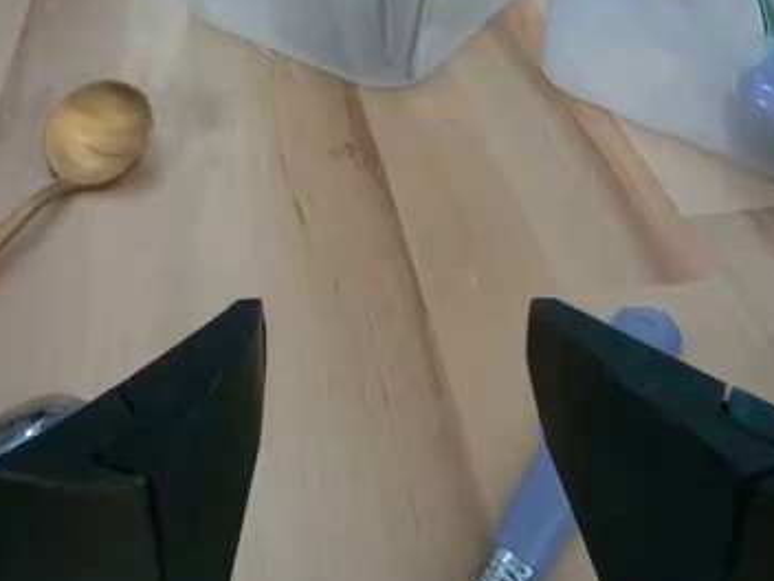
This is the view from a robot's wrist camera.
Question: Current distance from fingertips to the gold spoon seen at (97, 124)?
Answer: 6.3in

